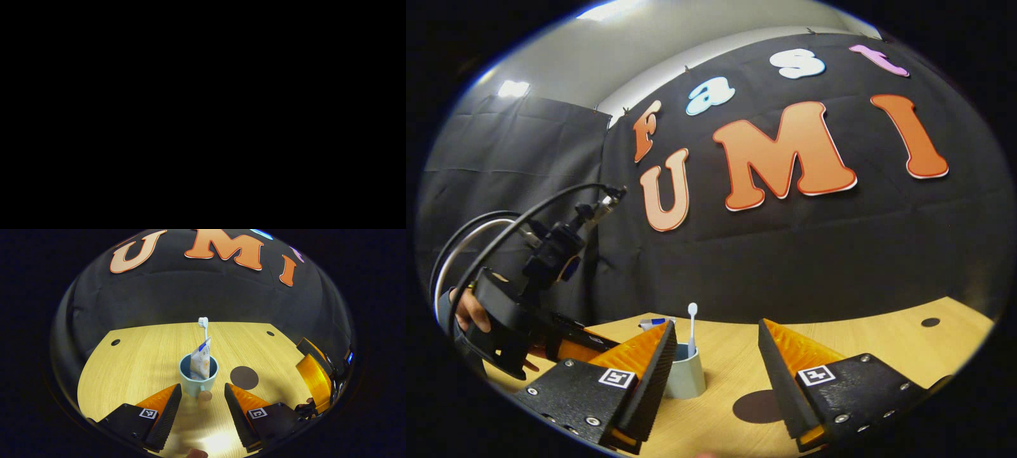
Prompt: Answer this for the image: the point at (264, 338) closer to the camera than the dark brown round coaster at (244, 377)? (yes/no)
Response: No.

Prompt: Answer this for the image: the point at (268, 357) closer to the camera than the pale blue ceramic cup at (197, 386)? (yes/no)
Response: No.

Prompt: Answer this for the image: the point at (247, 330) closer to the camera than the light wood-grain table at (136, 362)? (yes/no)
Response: No.

